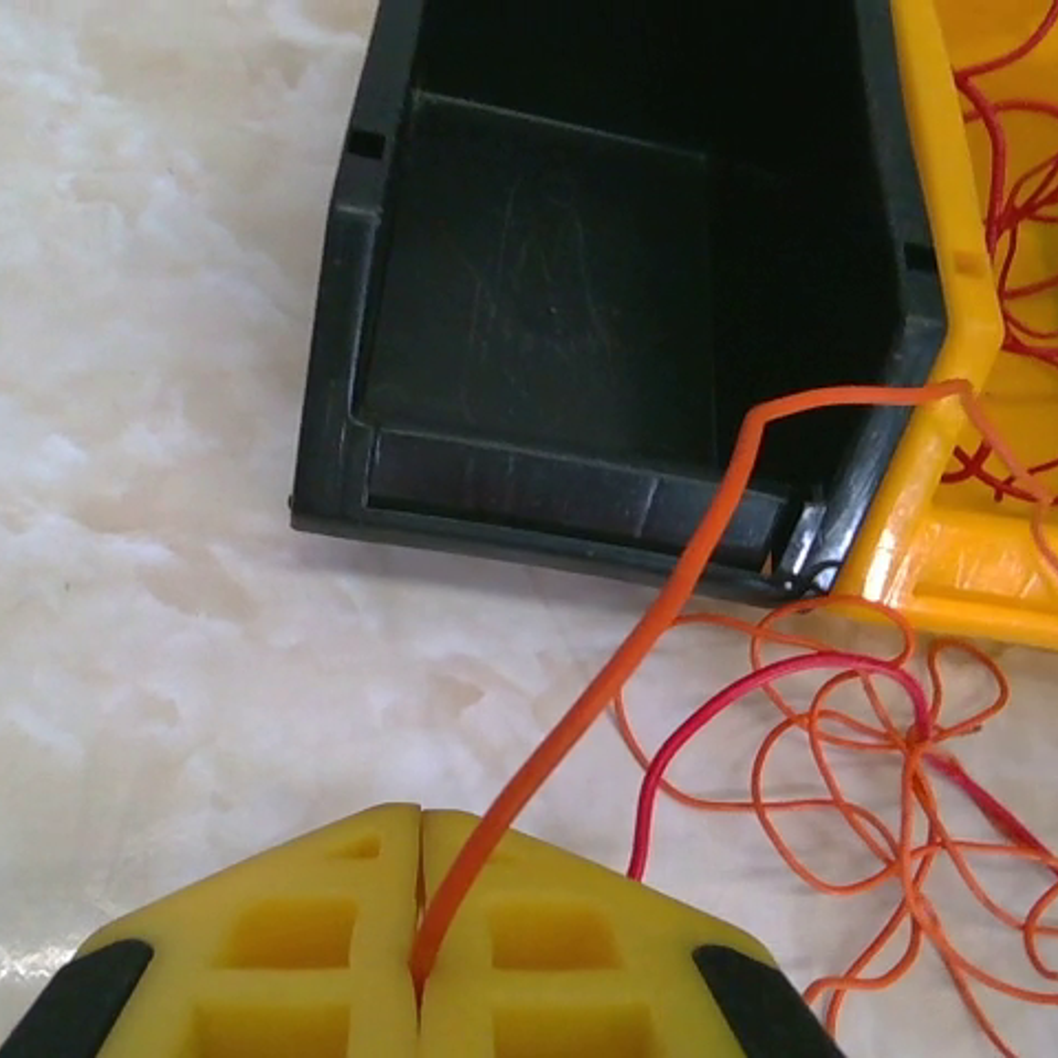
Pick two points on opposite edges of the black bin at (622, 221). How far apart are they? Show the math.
Real span ≈ 11.9 cm
Opposite edges: (328, 234), (942, 312)
Apparent span = √((942 − 328)² + (312 − 234)²) = 619 px
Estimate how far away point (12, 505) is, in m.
0.20
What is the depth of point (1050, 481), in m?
0.25
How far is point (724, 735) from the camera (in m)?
0.21
